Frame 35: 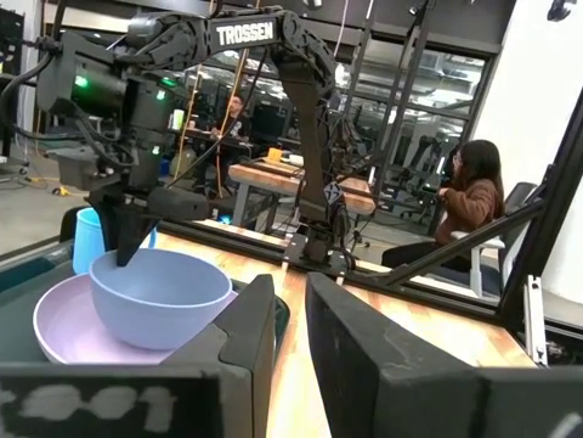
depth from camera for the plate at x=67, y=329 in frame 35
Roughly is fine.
Depth: 0.38 metres.

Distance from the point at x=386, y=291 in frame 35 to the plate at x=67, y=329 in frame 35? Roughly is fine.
About 0.56 metres apart.

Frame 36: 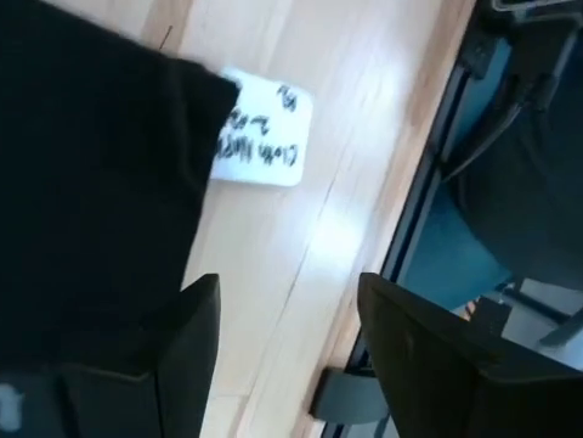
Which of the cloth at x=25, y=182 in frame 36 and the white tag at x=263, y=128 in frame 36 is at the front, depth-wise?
The cloth is closer to the camera.

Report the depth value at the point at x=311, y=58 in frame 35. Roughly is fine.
Around 0.56 metres.

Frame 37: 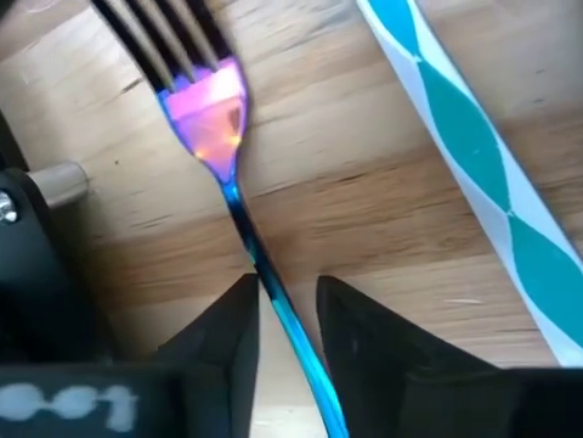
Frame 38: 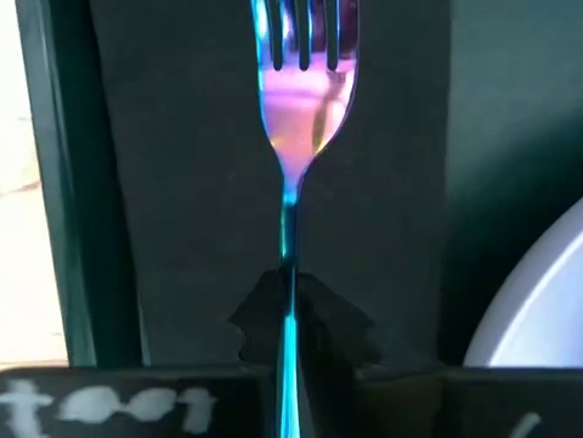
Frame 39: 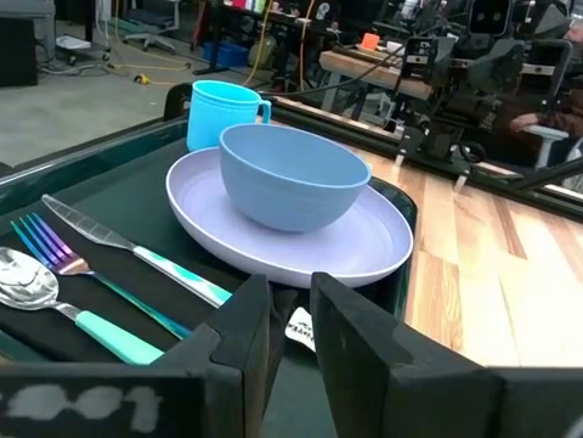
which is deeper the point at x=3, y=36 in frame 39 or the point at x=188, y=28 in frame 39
The point at x=188, y=28 in frame 39 is further away.

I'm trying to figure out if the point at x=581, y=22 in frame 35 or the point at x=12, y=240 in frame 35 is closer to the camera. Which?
The nearer one is the point at x=12, y=240 in frame 35.

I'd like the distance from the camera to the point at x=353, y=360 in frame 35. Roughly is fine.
0.07 metres.

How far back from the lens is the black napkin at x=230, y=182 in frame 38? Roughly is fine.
0.15 metres from the camera.

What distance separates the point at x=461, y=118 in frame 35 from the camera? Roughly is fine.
4.18 metres from the camera.

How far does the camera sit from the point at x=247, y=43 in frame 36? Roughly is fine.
Somewhere near 0.13 metres.

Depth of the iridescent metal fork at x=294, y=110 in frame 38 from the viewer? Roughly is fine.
About 0.10 metres from the camera.

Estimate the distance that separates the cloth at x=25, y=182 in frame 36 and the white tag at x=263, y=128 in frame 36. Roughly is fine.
approx 0.08 metres

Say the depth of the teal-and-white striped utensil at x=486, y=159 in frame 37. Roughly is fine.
It's 0.08 metres away.

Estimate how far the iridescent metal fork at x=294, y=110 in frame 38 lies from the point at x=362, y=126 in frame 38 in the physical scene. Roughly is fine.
approx 0.05 metres

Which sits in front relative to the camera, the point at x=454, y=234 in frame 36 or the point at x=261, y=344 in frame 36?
It's the point at x=261, y=344 in frame 36.

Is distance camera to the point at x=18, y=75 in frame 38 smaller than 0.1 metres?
no

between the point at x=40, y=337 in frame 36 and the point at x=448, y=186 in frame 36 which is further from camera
The point at x=448, y=186 in frame 36 lies farther out.

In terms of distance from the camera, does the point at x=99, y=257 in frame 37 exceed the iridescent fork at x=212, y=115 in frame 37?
yes

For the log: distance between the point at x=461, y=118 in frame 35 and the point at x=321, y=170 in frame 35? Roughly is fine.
About 4.01 metres apart.

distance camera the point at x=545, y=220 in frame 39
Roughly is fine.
The camera is 0.66 metres from the point at x=545, y=220 in frame 39.

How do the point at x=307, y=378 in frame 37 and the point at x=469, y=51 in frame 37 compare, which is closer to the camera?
The point at x=469, y=51 in frame 37, it seems.

